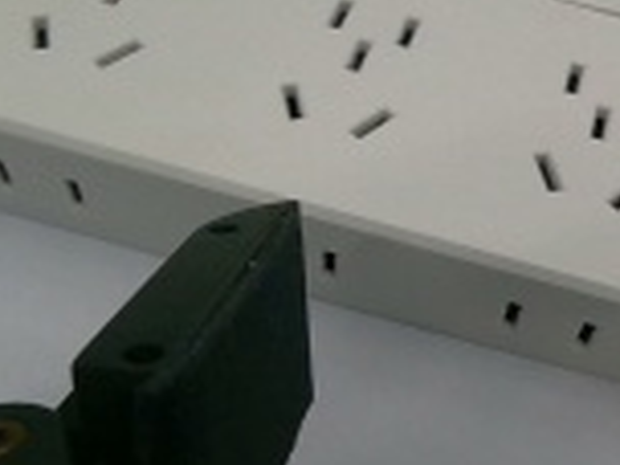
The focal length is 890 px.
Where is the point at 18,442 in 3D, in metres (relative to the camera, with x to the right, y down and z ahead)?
(-0.022, 0.016, 0.074)

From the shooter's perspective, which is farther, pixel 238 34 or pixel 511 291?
pixel 238 34

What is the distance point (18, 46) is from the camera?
160 mm

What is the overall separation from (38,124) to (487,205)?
7.1 centimetres

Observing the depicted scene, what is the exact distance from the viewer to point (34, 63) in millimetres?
158

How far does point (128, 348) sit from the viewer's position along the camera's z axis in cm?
7.8

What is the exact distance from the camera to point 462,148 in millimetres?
146

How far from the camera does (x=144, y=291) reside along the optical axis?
0.09 m

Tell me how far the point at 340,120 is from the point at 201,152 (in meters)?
0.02

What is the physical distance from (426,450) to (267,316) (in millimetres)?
61

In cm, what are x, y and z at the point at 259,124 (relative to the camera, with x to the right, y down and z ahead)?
(-0.7, -1.8, 15.0)

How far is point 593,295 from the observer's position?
0.13 meters

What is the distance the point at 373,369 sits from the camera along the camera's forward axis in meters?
0.15

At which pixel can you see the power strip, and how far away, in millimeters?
(263, 91), 154 millimeters

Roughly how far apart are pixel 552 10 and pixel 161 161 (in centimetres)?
7.8

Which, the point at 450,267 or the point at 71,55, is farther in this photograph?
the point at 71,55

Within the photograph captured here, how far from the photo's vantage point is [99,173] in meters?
0.15
